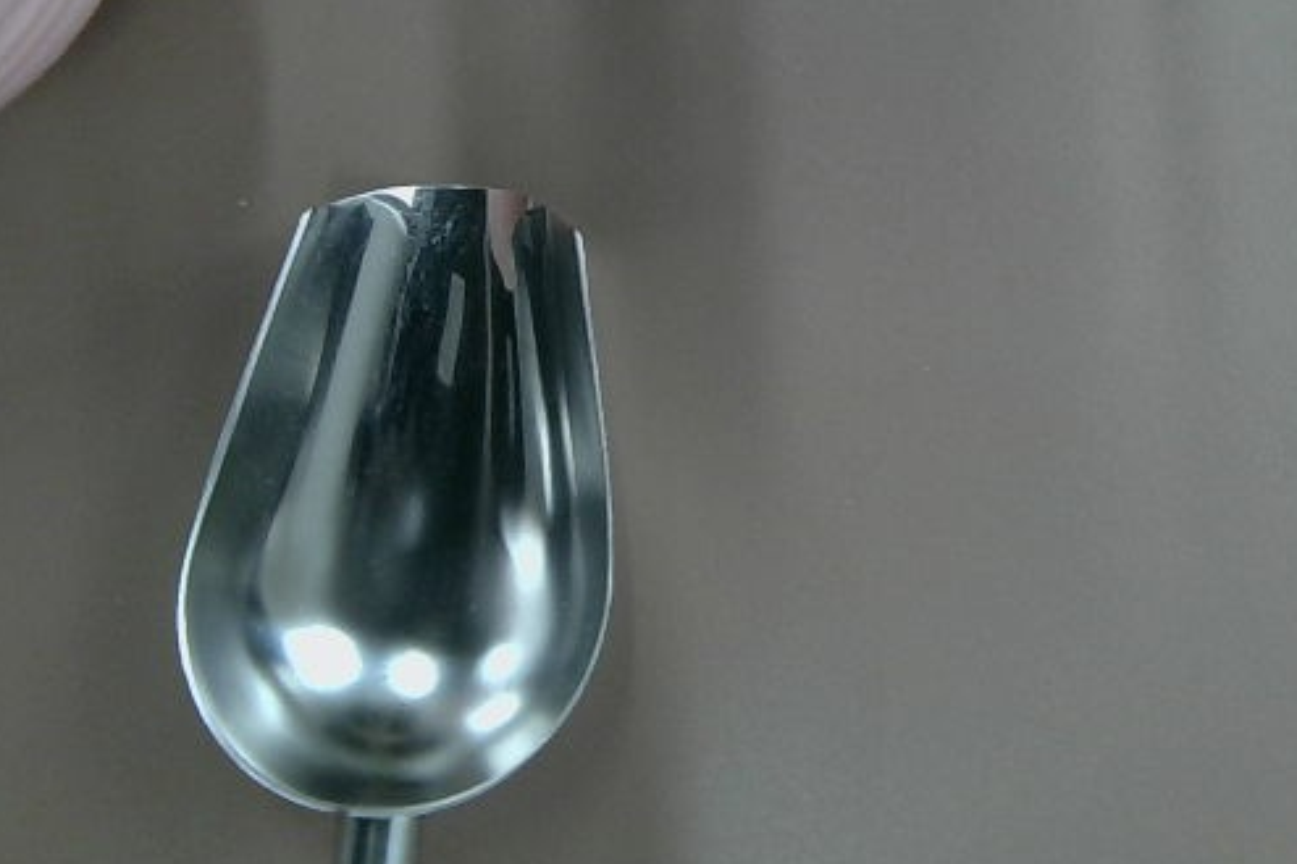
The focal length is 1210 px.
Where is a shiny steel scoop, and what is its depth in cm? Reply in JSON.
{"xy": [400, 568], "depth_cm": 27.9}
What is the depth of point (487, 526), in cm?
28.3
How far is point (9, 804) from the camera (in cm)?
30.6
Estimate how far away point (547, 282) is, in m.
0.299
